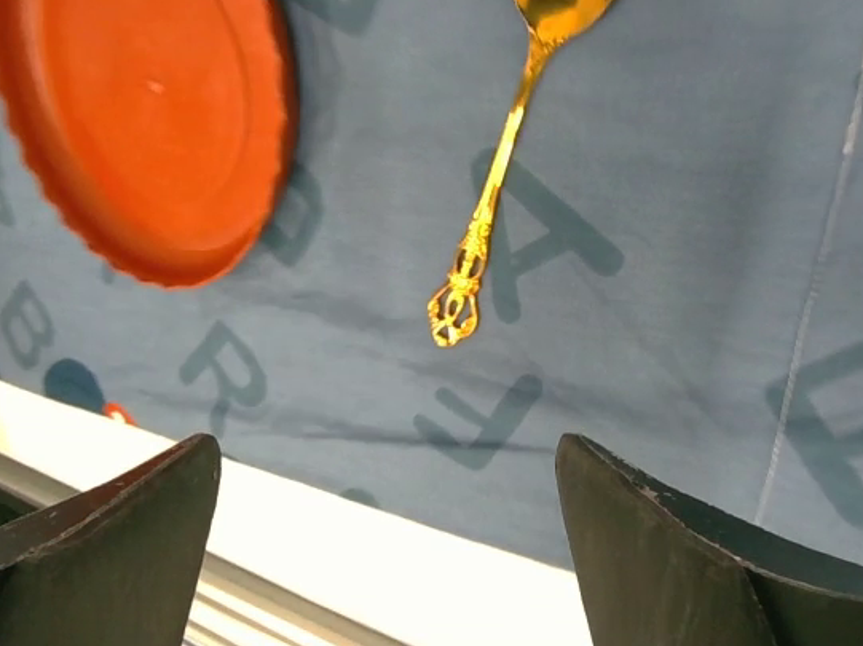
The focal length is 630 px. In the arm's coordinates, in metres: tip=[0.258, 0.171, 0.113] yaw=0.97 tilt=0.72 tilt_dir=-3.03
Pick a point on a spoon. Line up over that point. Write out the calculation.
Spoon: pixel (559, 2)
Where the gripper would land: (523, 335)
Error right in the image: about 0.007 m
Error up in the image: about 0.107 m
Image right, in the arm's axes = (cos(yaw), sin(yaw)) = (cos(0.97), sin(0.97)) = (0.565, 0.825)
Image up, in the arm's axes = (-sin(yaw), cos(yaw)) = (-0.825, 0.565)
Move = error right * image right + error up * image up = 0.007 * (0.565, 0.825) + 0.107 * (-0.825, 0.565) = (-0.084, 0.066) m
Goal = tip + move = (0.258, 0.171) + (-0.084, 0.066) = (0.174, 0.237) m
Distance to move = sqrt((-0.084)^2 + 0.066^2) = 0.107 m
Already lined up (within 0.02 m)? 0.107 >= 0.02, so no
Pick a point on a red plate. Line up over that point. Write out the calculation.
Red plate: pixel (144, 82)
Where the gripper would land: (523, 335)
Error right in the image: about -0.177 m
Error up in the image: about 0.090 m
Image right, in the arm's axes = (cos(yaw), sin(yaw)) = (cos(0.97), sin(0.97)) = (0.565, 0.825)
Image up, in the arm's axes = (-sin(yaw), cos(yaw)) = (-0.825, 0.565)
Move = error right * image right + error up * image up = -0.177 * (0.565, 0.825) + 0.090 * (-0.825, 0.565) = (-0.174, -0.095) m
Goal = tip + move = (0.258, 0.171) + (-0.174, -0.095) = (0.084, 0.076) m
Distance to move = sqrt((-0.174)^2 + (-0.095)^2) = 0.198 m
Already lined up (within 0.02 m)? 0.198 >= 0.02, so no
